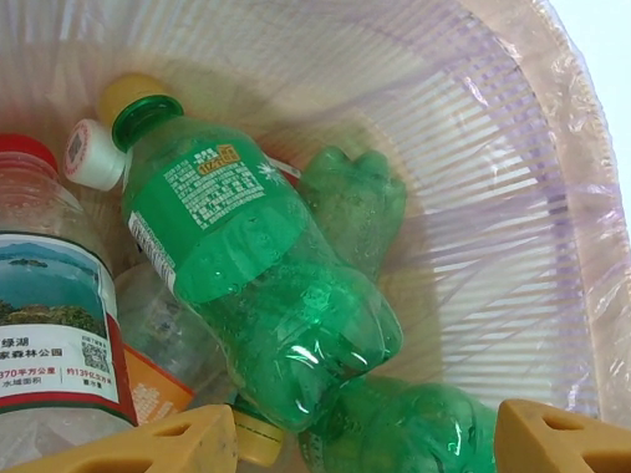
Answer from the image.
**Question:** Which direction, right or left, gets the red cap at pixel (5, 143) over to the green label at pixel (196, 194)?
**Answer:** right

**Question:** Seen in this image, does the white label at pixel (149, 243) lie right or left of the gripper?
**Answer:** left

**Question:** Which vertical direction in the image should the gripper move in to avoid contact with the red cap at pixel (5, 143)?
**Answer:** down

